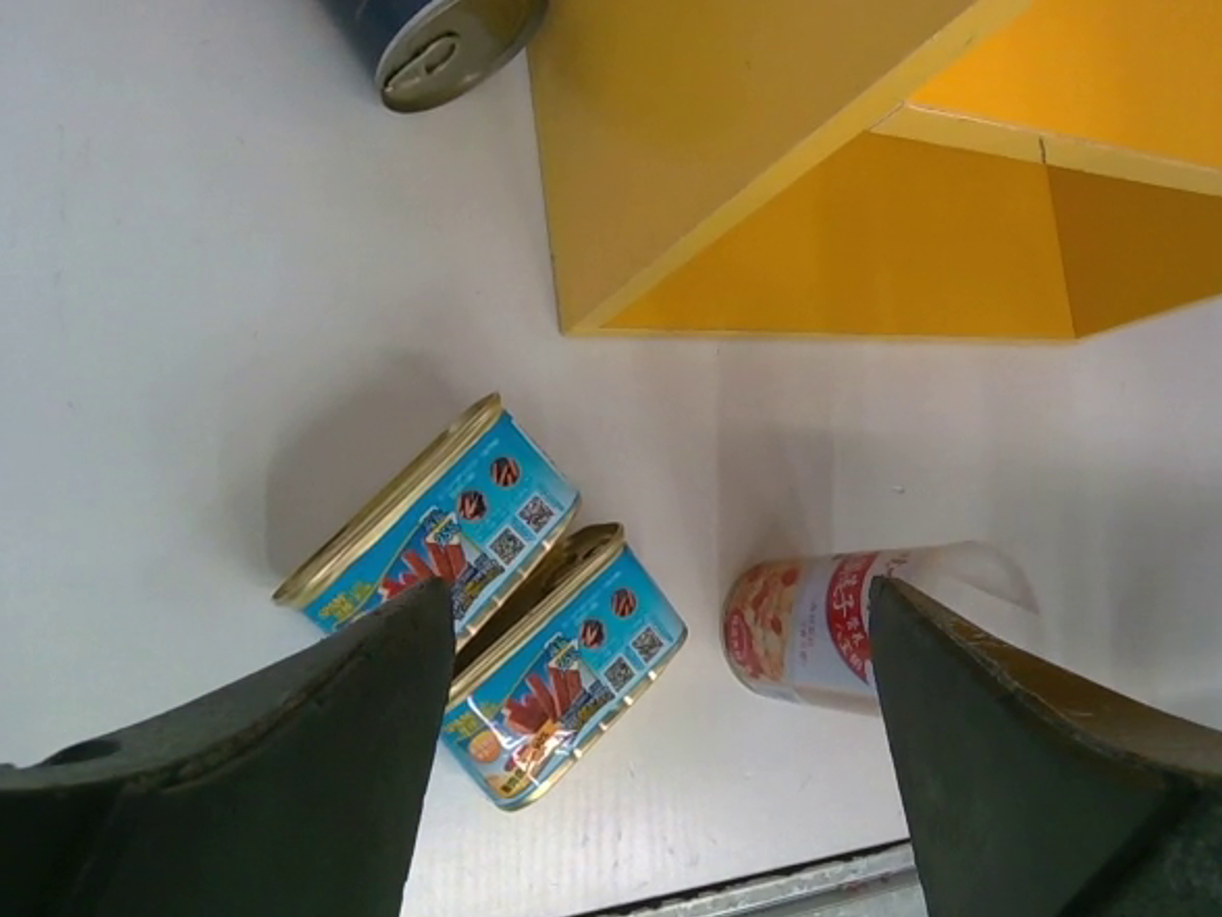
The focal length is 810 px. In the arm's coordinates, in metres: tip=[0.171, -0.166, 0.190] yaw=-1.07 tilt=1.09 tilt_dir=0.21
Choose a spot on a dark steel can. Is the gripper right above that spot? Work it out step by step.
Dark steel can: pixel (427, 50)
Spot straight below the gripper: (432, 610)
Error right in the image ~ -0.020 m
Error up in the image ~ 0.200 m
Image right, in the arm's axes = (cos(yaw), sin(yaw)) = (cos(-1.07), sin(-1.07)) = (0.480, -0.877)
Image up, in the arm's axes = (-sin(yaw), cos(yaw)) = (0.877, 0.480)
Move = error right * image right + error up * image up = -0.020 * (0.480, -0.877) + 0.200 * (0.877, 0.480) = (0.166, 0.114) m
Target = tip + move = (0.171, -0.166) + (0.166, 0.114) = (0.337, -0.052) m
Distance to move = sqrt(0.166**2 + 0.114**2) = 0.201 m
Lined up (within 0.02 m)? 0.201 >= 0.02, so no
